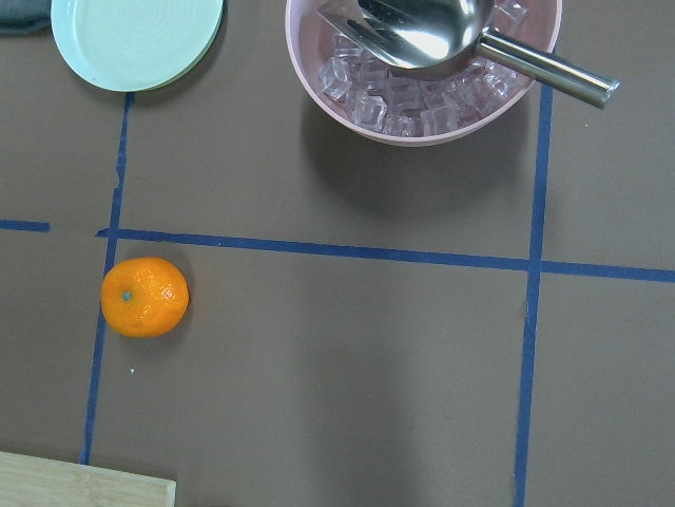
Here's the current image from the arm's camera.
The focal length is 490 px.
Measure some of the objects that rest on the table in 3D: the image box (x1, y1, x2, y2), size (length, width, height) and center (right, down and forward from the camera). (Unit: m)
orange tangerine: [101, 257, 189, 338], [0.069, 0.067, 0.055], [-0.170, 0.040, 0.448] m

